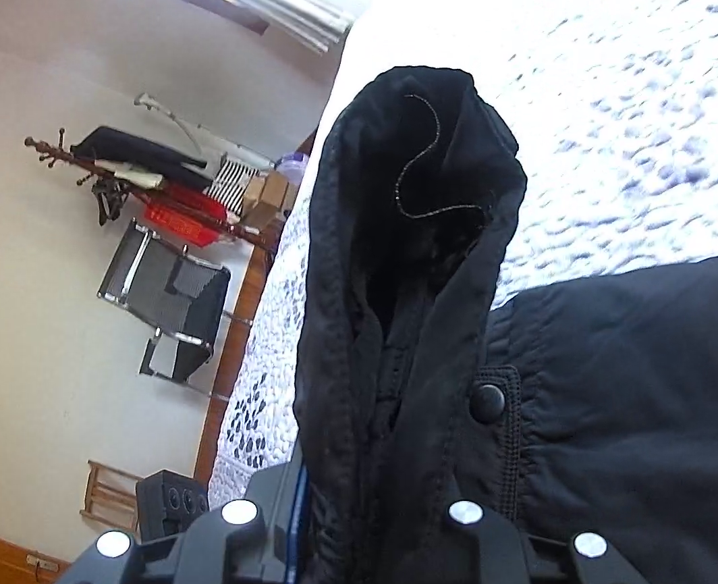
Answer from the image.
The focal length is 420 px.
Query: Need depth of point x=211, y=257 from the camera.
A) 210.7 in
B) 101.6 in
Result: B)
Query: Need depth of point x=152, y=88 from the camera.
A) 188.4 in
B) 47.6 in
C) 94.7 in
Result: C)
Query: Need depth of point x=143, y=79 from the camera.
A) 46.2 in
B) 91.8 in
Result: B)
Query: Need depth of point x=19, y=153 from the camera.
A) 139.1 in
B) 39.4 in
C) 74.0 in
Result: C)
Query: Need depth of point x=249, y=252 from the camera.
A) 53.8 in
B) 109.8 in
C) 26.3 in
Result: B)
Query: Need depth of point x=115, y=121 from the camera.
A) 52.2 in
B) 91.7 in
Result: B)
